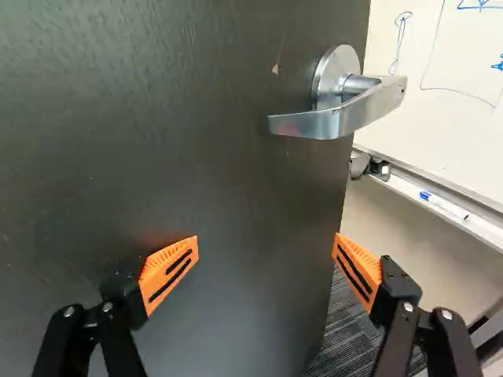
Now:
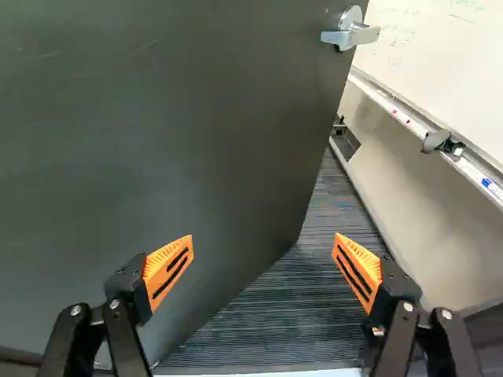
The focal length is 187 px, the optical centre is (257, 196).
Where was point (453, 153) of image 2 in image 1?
[381, 173]
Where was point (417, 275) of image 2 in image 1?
hidden
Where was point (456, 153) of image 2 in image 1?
[383, 172]
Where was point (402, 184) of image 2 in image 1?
[352, 205]
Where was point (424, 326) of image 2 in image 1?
on the gripper
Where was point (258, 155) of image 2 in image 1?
hidden
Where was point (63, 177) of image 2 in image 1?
out of view
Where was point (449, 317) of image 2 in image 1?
on the gripper
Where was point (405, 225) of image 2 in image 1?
[372, 246]
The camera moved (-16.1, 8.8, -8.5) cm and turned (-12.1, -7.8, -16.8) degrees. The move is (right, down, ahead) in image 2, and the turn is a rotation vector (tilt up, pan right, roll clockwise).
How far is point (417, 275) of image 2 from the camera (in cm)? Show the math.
In image 1: hidden, so can't triangulate
Depth ≈ 94.8 cm
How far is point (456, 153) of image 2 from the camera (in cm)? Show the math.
In image 1: (383, 172)
Lens distortion: too large to triangulate
Depth ≈ 65.3 cm
